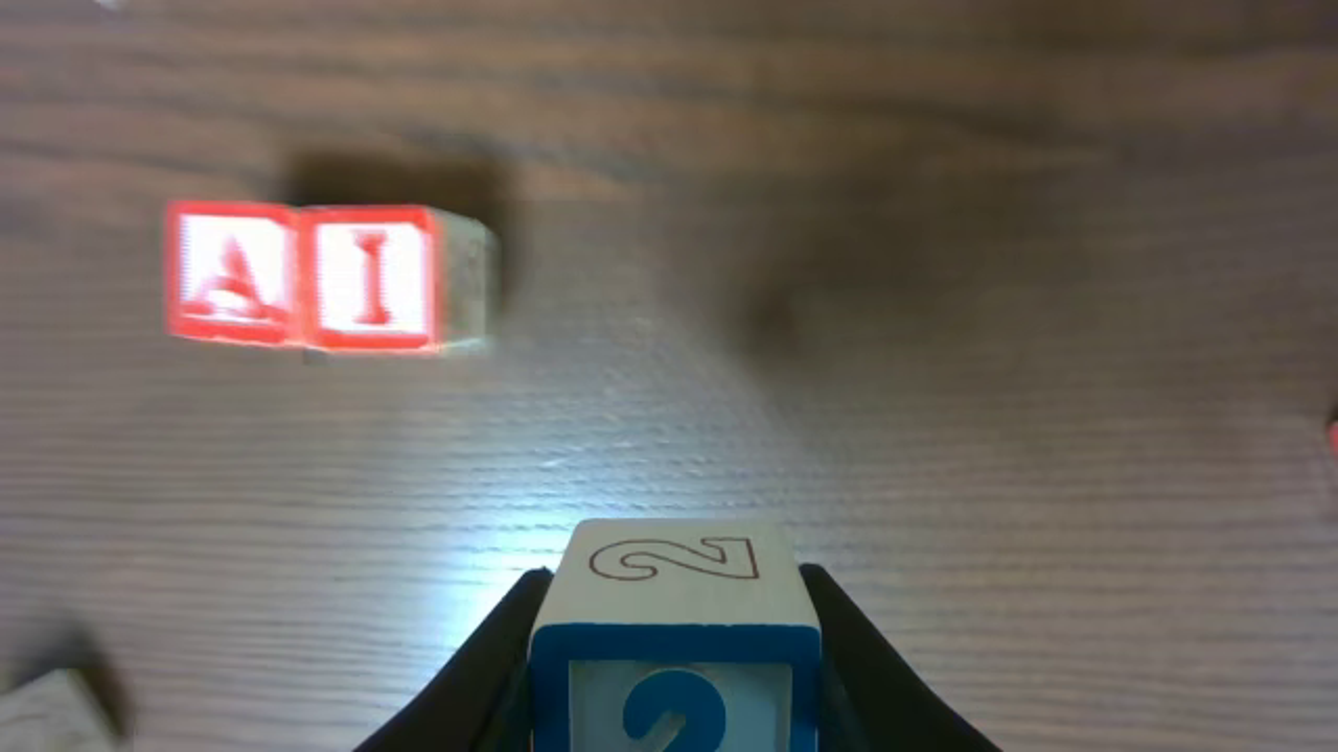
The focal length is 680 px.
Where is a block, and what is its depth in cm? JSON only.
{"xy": [676, 640], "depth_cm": 6.6}
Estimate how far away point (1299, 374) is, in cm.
14.7
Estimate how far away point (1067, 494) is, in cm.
15.6
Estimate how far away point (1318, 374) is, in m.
0.15
